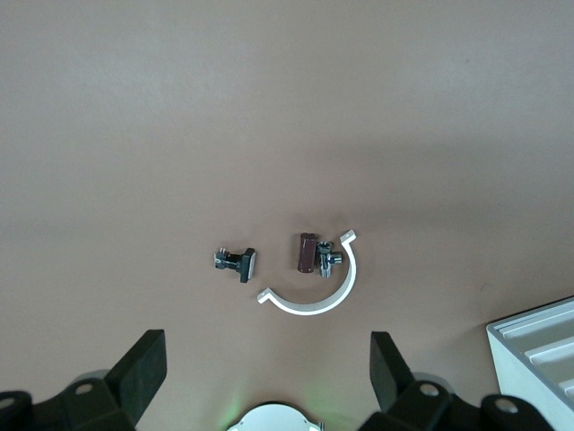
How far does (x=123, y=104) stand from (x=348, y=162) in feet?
1.14

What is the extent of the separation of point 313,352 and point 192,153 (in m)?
0.42

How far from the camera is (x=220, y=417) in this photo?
0.69 m

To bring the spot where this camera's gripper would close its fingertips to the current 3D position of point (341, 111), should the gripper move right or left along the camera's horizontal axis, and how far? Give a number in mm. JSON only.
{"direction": "right", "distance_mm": 88}

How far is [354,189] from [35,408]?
0.50 meters

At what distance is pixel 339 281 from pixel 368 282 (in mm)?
51

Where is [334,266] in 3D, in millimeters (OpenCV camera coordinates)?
(78, 81, 600)

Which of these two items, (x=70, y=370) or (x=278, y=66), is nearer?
(x=278, y=66)

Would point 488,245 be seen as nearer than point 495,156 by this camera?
No

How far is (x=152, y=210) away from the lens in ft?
1.83

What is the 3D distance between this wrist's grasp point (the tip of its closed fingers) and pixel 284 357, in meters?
0.53

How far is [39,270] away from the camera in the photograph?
0.58m

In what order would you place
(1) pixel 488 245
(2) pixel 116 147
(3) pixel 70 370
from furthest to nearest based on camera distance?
(3) pixel 70 370
(1) pixel 488 245
(2) pixel 116 147

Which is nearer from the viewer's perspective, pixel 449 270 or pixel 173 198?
pixel 173 198

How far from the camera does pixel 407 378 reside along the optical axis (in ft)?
0.38

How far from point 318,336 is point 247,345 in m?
0.13

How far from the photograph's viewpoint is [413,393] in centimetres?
10.5

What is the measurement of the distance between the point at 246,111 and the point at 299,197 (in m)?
0.15

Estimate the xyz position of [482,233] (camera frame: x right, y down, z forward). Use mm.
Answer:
(331, 25, 594)

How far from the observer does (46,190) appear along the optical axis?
0.54m

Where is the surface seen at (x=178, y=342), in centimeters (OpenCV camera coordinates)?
(-20.3, 22.5, 63.4)

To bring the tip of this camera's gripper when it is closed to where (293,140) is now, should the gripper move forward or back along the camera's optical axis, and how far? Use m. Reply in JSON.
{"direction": "forward", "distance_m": 0.369}

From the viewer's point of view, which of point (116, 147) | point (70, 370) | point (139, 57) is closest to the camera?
point (139, 57)

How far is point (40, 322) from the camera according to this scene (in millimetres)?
610

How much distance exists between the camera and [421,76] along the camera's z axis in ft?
1.68

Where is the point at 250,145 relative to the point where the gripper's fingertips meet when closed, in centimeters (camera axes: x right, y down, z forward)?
(-5.0, -17.5, 36.9)

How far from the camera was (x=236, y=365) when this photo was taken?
654 mm
